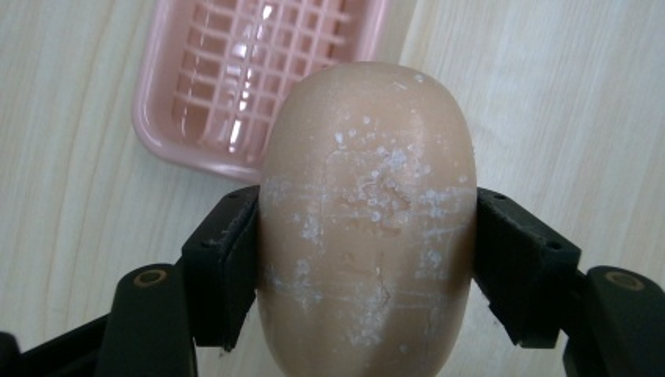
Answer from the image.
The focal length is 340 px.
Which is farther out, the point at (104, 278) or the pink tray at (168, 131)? the point at (104, 278)
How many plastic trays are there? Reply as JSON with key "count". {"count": 1}
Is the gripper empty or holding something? Holding something
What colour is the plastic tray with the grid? The tray is pink.
